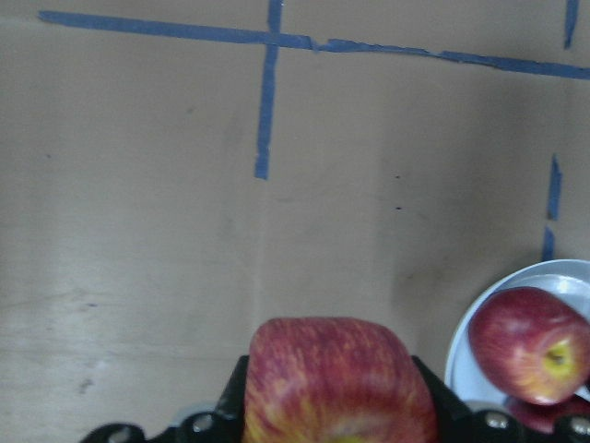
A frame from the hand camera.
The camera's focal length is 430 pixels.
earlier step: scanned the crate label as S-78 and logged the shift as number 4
Calculate the distance from the spot at (449, 229) to the pale plate at pixel (459, 355).

9.8 cm

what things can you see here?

apples, a round white dish, blue tape, a dark gripper

Depth reading at the pale plate at pixel (459, 355)?

Maybe 33.0 cm.

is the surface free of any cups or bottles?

yes, none in view

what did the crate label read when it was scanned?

the crate label read S-78.

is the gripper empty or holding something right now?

holding something

